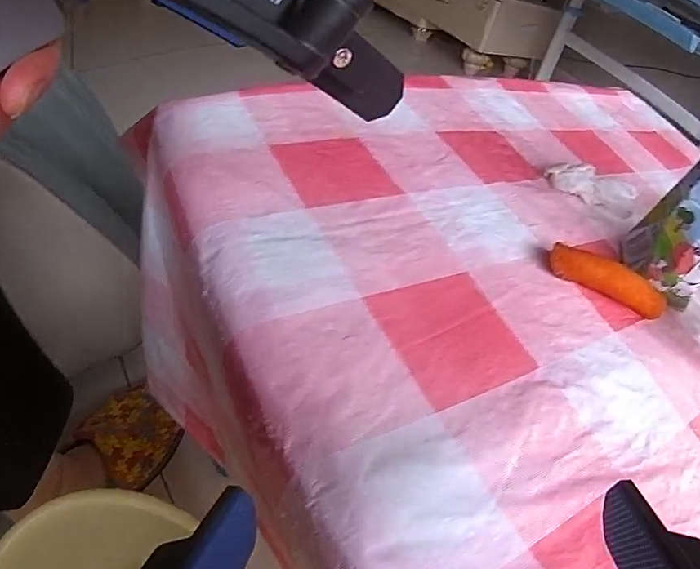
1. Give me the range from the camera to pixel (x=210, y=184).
22.9 cm
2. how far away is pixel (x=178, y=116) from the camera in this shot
26.6 cm
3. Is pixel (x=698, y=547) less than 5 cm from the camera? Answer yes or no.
no
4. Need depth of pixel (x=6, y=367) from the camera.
29.9 cm
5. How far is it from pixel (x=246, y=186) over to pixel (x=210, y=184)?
1.7 cm
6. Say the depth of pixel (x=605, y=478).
15.5 cm
